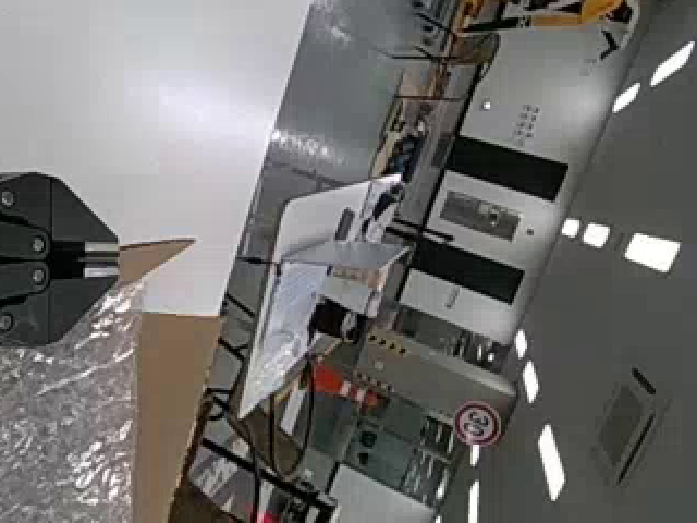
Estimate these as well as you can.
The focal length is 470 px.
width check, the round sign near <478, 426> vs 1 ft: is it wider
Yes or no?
yes

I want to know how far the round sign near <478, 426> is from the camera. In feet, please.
15.3

